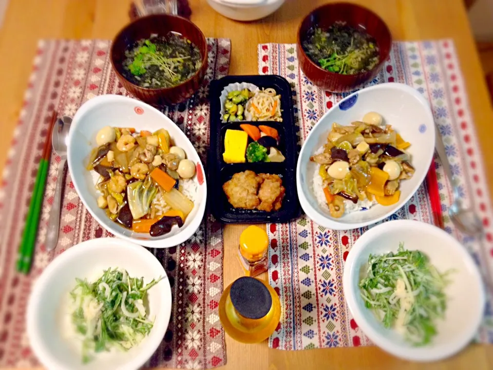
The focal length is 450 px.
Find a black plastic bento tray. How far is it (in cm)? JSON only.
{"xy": [230, 169], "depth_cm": 62.0}
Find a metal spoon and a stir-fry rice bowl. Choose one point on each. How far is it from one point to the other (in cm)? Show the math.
Metal spoon: pixel (57, 198), depth ≈ 58.7 cm
Stir-fry rice bowl: pixel (93, 181), depth ≈ 59.9 cm
Gap across the image ≈ 4.8 cm
Depth gap = 59.9 − 58.7 = 1.2 cm
Total distance = √(gap across the image² + depth gap²) = √(4.8² + 1.2²) = 4.9 cm
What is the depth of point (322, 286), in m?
0.576
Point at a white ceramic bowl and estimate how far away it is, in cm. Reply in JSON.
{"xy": [140, 122], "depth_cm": 62.8}
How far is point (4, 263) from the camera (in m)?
0.479
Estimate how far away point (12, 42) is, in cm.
55.9
